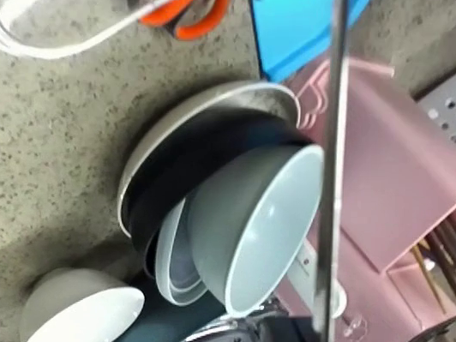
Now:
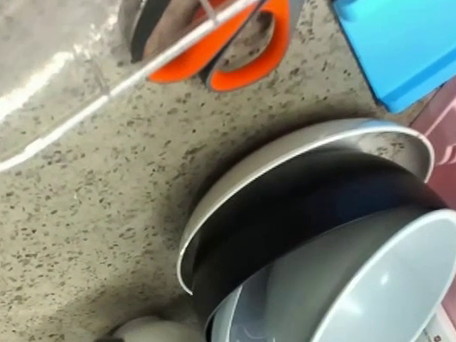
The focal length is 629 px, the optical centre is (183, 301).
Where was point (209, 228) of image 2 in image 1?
[150, 162]
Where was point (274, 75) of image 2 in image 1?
[206, 38]
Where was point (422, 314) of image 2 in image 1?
[299, 235]
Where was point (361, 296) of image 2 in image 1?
[253, 226]
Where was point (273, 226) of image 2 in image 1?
[208, 152]
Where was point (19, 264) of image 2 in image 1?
out of view
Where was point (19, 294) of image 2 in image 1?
out of view
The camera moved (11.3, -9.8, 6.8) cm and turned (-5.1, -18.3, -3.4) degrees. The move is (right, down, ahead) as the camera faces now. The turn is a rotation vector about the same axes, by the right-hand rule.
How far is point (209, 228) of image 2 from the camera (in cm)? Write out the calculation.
Same point in image 1: (150, 162)
Lens distortion: small
Without the rotation = (150, 162) rotated by (5.1, 18.3, 3.4) degrees = (368, 99)
Disparity in x = 368 - 209 = 159 px
Pixels from centre = 368 - 183 = 185 px
Depth = (focal length * move right - pixels from centre * move ahead) / disparity = (629 * 11.3 - 185 * 6.8) / 159 = (7107.7 - 1258) / 159 = 5849.7 / 159 = 36.8 cm
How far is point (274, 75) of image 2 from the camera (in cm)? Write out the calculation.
Same point in image 1: (206, 38)
Lens distortion: small
Without the rotation = (206, 38) rotated by (5.1, 18.3, 3.4) degrees = (443, -45)
Disparity in x = 443 - 274 = 169 px
Pixels from centre = 443 - 183 = 260 px
Depth = (focal length * move right - pixels from centre * move ahead) / disparity = (629 * 11.3 - 260 * 6.8) / 169 = (7107.7 - 1768) / 169 = 5339.7 / 169 = 31.6 cm
